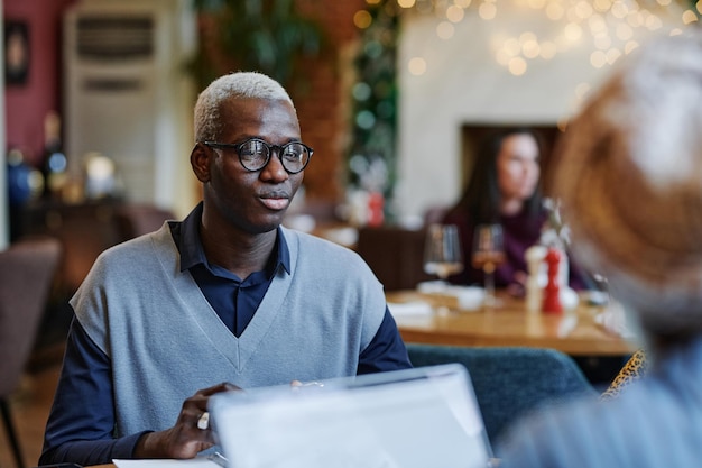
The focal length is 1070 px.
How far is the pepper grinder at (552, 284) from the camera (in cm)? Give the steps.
Endpoints: (552, 247), (552, 313)
Real span ≈ 19.3 cm
Span in pixels = 313 - 247 = 66 px
Depth = focal length × real span / span in pixels = 1070 × 19.3 / 66 = 312.9 cm
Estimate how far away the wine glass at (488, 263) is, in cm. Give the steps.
Endpoints: (488, 224), (488, 306)
Real span ≈ 24.9 cm
Span in pixels = 306 - 224 = 82 px
Depth = focal length × real span / span in pixels = 1070 × 24.9 / 82 = 324.9 cm
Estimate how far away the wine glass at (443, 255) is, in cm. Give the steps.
Endpoints: (444, 224), (444, 280)
Real span ≈ 16.4 cm
Span in pixels = 280 - 224 = 56 px
Depth = focal length × real span / span in pixels = 1070 × 16.4 / 56 = 313.4 cm
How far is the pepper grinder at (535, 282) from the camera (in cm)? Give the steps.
Endpoints: (536, 244), (536, 312)
Real span ≈ 20.3 cm
Span in pixels = 312 - 244 = 68 px
Depth = focal length × real span / span in pixels = 1070 × 20.3 / 68 = 319.4 cm
